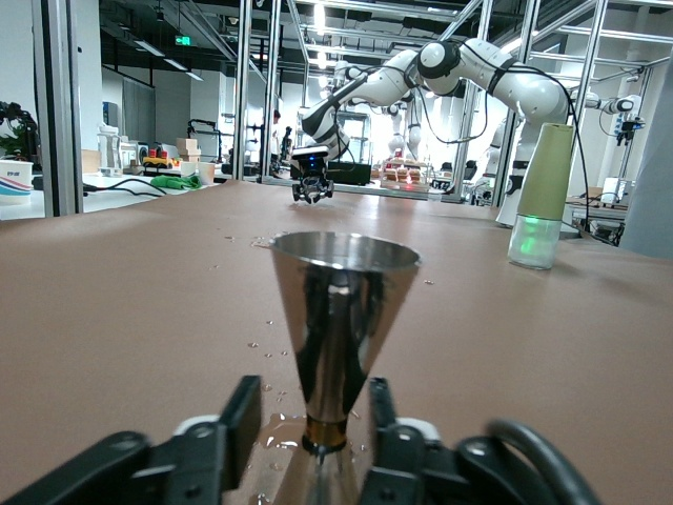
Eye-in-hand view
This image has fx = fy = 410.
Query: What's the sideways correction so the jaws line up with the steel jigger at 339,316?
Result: Right: 0.010 m
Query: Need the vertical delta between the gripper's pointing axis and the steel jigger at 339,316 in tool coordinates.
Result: Up: 0.050 m
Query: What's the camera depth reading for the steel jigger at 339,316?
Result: ~0.114 m
